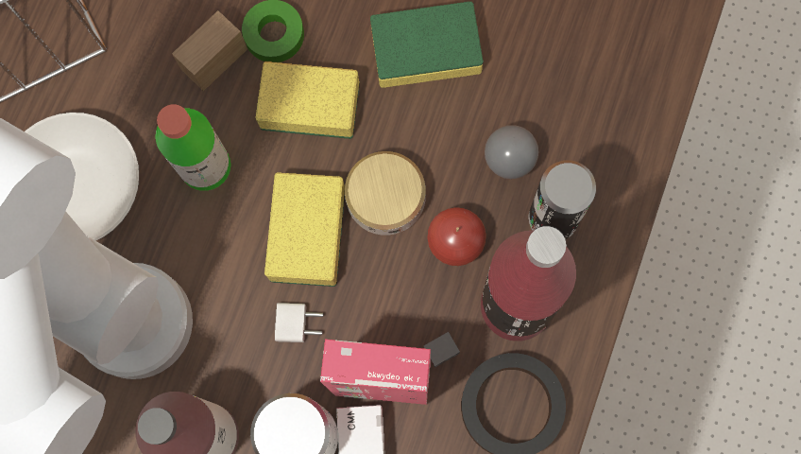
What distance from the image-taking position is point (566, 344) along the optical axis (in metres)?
1.152

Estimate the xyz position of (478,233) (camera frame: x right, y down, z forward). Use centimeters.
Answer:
(8.0, 0.6, 113.1)

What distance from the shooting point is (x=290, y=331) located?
1.146 m

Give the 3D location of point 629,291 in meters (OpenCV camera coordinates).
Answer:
(0.240, 0.068, 1.163)

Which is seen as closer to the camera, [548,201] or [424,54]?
[548,201]

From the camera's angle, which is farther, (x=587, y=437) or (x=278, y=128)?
(x=587, y=437)

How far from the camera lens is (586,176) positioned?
1.053 meters

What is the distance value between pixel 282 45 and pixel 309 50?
33mm

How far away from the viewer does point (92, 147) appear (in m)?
1.203

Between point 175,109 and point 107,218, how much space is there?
19.2 cm

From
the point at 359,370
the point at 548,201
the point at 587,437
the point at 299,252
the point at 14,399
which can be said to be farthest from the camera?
the point at 587,437

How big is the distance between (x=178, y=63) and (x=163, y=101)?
48 millimetres

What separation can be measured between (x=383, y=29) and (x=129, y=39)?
0.940 feet

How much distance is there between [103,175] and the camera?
1.201m

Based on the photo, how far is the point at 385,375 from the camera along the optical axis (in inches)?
38.69

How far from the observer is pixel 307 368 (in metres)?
1.153

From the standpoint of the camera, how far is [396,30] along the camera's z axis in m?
1.201

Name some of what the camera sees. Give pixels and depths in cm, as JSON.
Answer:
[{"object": "charger", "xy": [293, 323], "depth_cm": 114.8}, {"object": "can", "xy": [385, 193], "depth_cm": 115.7}]
